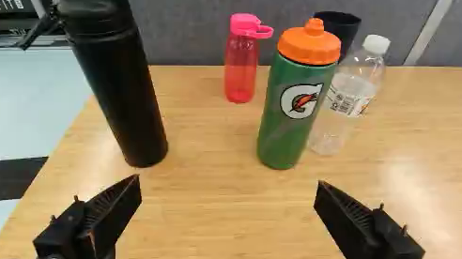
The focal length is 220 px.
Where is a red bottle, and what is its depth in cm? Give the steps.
Location: (240, 69)
Opposite edges: (240, 104), (252, 15)
Span in pixels = √((252 - 240)² + (104 - 15)²) = 90 px
Real span ≈ 17.0 cm
Depth = focal length · real span / span in pixels = 220 · 17.0 / 90 = 41.6 cm
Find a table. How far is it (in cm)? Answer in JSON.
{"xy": [228, 255], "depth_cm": 26.0}
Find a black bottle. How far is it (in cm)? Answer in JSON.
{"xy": [117, 79], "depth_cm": 24.1}
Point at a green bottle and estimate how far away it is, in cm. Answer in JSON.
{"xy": [287, 125], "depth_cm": 29.8}
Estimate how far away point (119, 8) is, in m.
0.21
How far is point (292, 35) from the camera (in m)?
0.25
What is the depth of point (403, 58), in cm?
66.5
